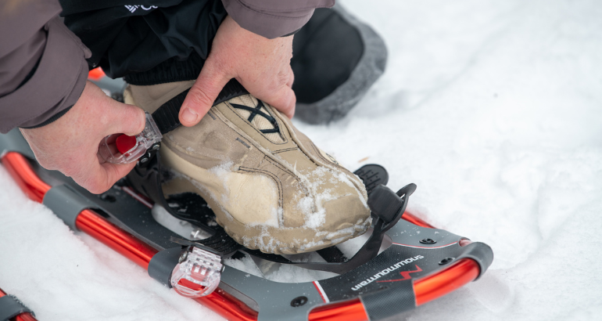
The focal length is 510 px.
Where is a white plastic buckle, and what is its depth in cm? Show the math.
Position in the image: (128, 144)
Opposite edges: (101, 156), (160, 131)
Size in pixels = sqrt((160 - 101)^2 + (156 - 131)^2) = 64 px
Physical size: about 6.4 cm
Distance from the camera = focal length * physical size / size in pixels = 510 * 6.4 / 64 = 51.0 cm
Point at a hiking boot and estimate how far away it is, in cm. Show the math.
Position in the image: (259, 174)
Opposite edges: (123, 95), (360, 233)
Size in pixels = sqrt((360 - 123)^2 + (233 - 95)^2) = 274 px
Physical size: about 26.3 cm
Distance from the camera = focal length * physical size / size in pixels = 510 * 26.3 / 274 = 49.0 cm
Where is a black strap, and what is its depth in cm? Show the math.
Position in the image: (176, 103)
Opposite edges: (155, 120), (241, 85)
Size in pixels = sqrt((241 - 155)^2 + (120 - 85)^2) = 93 px
Physical size: about 9.3 cm
Distance from the camera = focal length * physical size / size in pixels = 510 * 9.3 / 93 = 51.0 cm
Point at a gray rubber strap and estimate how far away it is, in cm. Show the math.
Position in the image: (66, 203)
Opposite edges: (46, 192), (80, 211)
Size in pixels = sqrt((80 - 46)^2 + (211 - 192)^2) = 39 px
Physical size: about 4.4 cm
Distance from the camera = focal length * physical size / size in pixels = 510 * 4.4 / 39 = 57.5 cm
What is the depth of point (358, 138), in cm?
72.6
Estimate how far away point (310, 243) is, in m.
0.468
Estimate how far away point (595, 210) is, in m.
0.546
